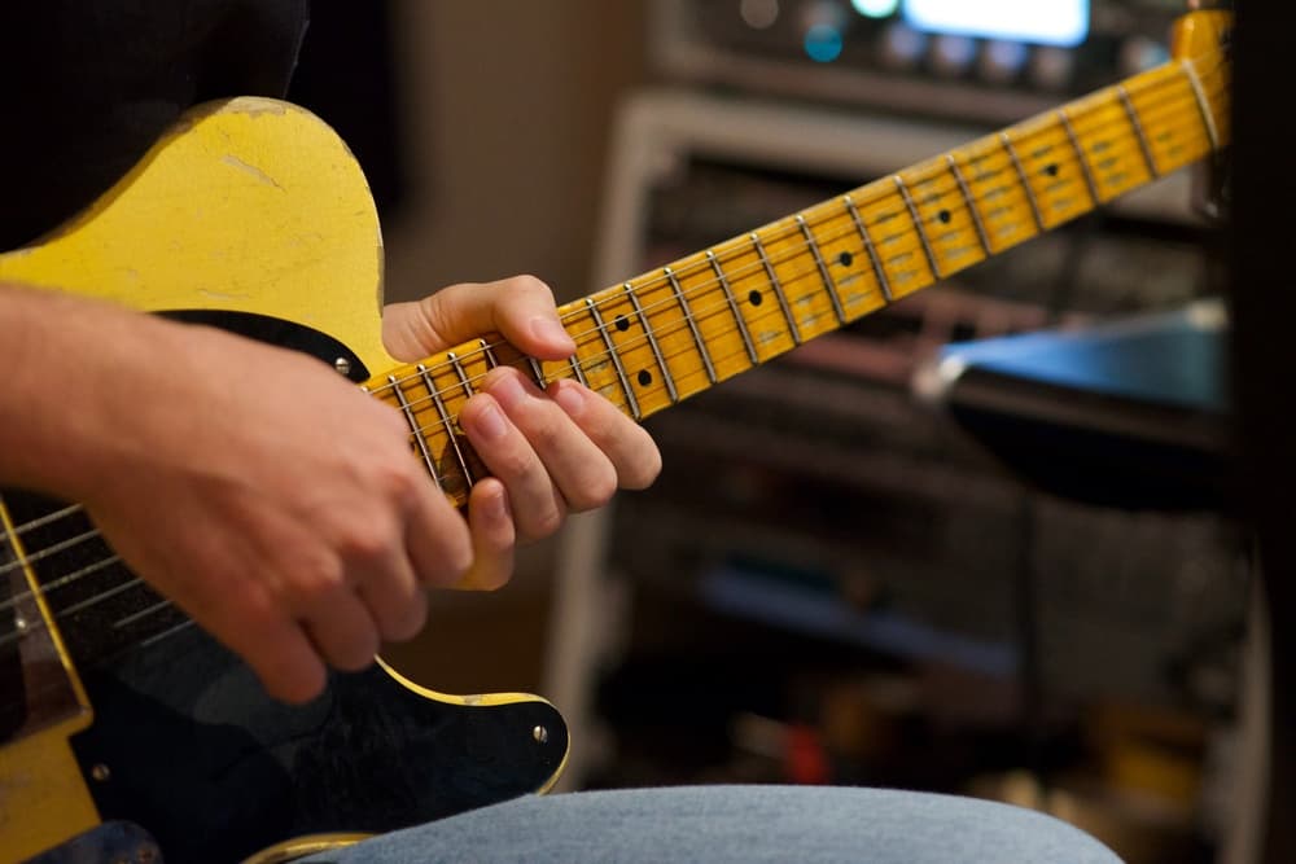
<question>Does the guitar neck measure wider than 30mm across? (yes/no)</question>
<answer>yes</answer>
